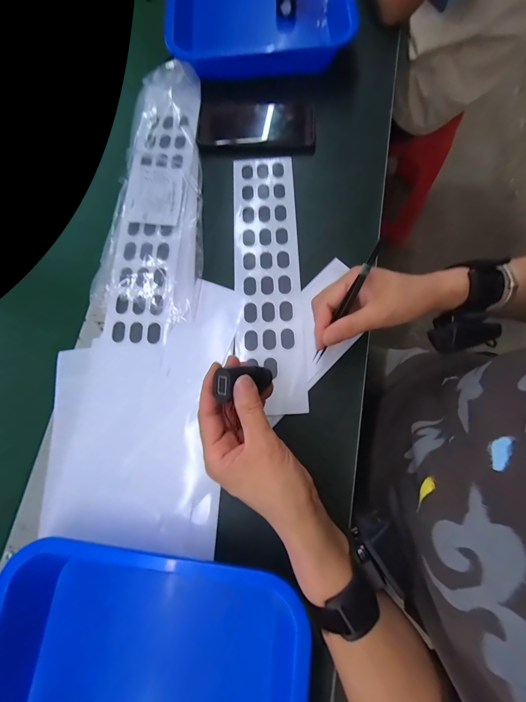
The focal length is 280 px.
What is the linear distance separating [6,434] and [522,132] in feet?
6.033

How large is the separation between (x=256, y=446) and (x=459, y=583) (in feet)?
0.545

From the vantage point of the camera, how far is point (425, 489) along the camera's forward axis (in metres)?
0.240

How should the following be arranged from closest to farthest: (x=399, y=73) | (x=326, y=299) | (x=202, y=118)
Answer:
(x=326, y=299) < (x=202, y=118) < (x=399, y=73)

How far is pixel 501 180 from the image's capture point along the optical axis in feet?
3.766

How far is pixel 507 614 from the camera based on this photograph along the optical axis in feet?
0.535

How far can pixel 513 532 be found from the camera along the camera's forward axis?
0.574ft

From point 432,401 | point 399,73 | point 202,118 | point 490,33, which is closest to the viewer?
point 432,401

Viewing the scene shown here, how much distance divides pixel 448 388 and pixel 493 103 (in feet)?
4.803

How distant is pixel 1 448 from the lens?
33.5cm

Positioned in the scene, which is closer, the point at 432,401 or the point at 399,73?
the point at 432,401

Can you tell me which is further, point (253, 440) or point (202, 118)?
point (202, 118)

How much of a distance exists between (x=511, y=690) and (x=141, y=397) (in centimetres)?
34.8

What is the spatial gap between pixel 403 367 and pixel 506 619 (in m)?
0.308

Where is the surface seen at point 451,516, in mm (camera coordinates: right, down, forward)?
(144, 127, 213)

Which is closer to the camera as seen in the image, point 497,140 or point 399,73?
point 399,73

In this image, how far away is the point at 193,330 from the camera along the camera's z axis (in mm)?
332

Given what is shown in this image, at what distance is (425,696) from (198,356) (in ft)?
1.119

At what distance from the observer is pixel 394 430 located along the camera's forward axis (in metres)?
0.365

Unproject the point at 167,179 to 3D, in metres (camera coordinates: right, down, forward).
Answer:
(-0.122, -0.219, 0.356)

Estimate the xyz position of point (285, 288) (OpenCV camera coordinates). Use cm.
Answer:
(2.8, -7.7, 34.0)

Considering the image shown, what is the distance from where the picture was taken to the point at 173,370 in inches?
12.76

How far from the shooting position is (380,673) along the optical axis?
0.210 metres
